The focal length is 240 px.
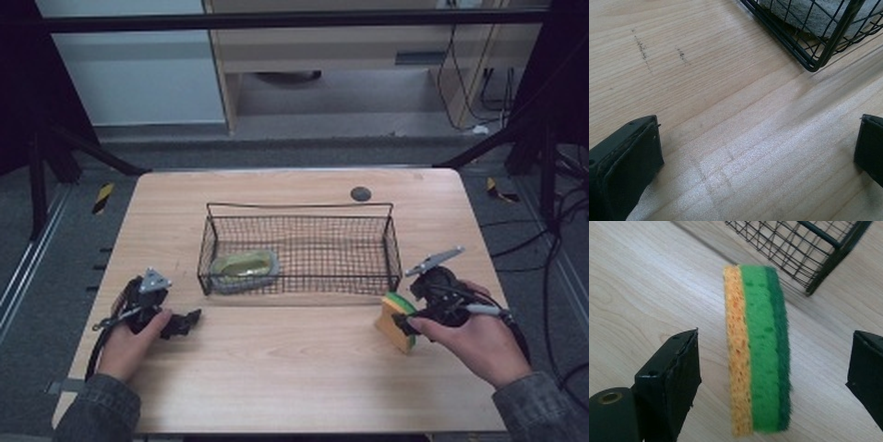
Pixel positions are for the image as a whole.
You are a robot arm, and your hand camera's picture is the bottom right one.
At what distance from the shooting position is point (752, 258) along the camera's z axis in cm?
21.7

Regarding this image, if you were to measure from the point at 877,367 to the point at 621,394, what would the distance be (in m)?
0.080

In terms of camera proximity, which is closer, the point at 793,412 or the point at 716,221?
the point at 793,412

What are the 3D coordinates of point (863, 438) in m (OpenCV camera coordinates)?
(0.102, 0.085, 0.185)

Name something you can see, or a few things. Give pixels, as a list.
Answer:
- yellow-green sponge [757,349]

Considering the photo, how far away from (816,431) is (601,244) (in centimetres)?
24.5

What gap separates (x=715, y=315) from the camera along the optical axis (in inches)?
8.24

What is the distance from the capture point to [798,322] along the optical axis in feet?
0.673

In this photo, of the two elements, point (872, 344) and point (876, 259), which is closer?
point (872, 344)

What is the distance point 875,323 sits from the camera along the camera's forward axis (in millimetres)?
202

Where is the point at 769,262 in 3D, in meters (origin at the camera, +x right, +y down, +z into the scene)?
(0.031, -0.062, 0.215)

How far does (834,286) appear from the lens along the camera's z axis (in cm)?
20.9

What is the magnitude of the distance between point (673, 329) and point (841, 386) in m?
0.147

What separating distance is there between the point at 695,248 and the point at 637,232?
56 mm

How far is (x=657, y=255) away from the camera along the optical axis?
0.728 ft

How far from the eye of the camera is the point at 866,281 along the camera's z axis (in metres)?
0.209

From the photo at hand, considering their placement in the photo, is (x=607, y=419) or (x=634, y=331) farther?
(x=634, y=331)

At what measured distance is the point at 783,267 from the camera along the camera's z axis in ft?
0.701
